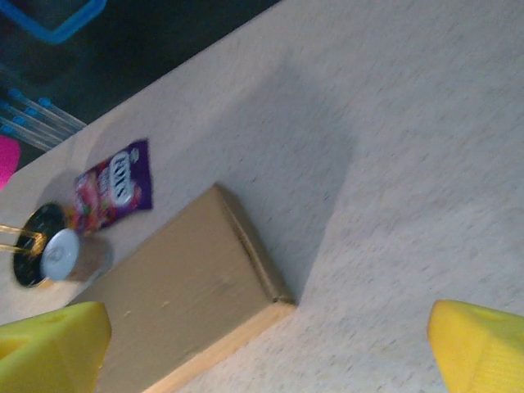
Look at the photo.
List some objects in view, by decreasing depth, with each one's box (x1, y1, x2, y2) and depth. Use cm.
1. clear plastic tube: [12, 116, 66, 144], 65.7 cm
2. clear plastic tube: [0, 116, 53, 151], 64.1 cm
3. clear plastic tube: [7, 116, 60, 148], 61.9 cm
4. clear plastic tube: [0, 100, 70, 142], 61.9 cm
5. clear plastic tube: [0, 124, 52, 151], 61.6 cm
6. clear plastic tube: [24, 106, 74, 138], 59.4 cm
7. clear plastic tube: [38, 97, 87, 130], 58.3 cm
8. black round object: [13, 202, 67, 287], 56.8 cm
9. clear plastic tube: [7, 88, 78, 135], 55.4 cm
10. purple snack bag: [73, 139, 152, 233], 49.4 cm
11. blue plastic frame: [0, 0, 106, 45], 45.8 cm
12. small jar: [41, 228, 111, 282], 45.1 cm
13. pink object: [0, 136, 20, 190], 43.1 cm
14. brown cardboard box: [74, 185, 295, 393], 34.5 cm

